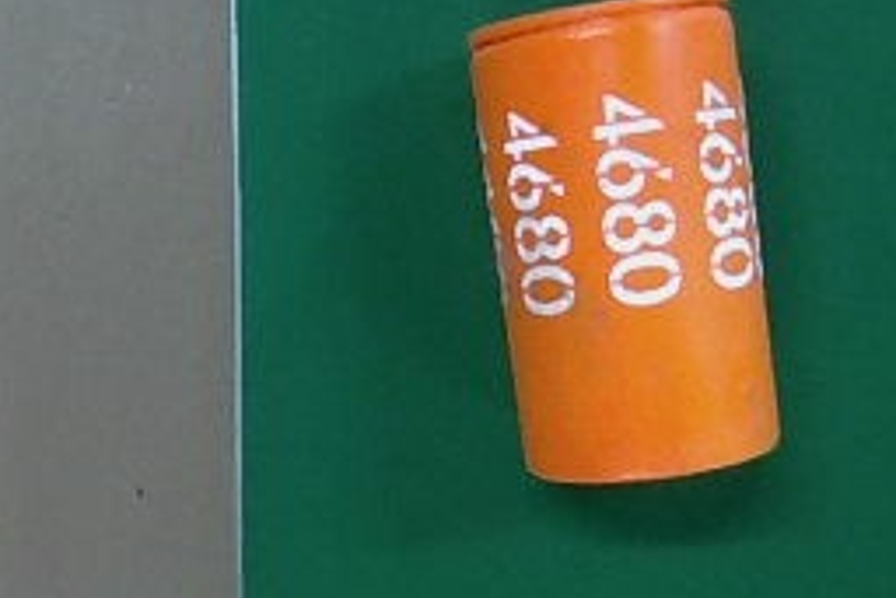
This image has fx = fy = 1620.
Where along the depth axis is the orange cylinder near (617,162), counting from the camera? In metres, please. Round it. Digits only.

0.27

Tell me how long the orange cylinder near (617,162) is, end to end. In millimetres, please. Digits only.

82

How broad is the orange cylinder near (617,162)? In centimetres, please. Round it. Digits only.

5

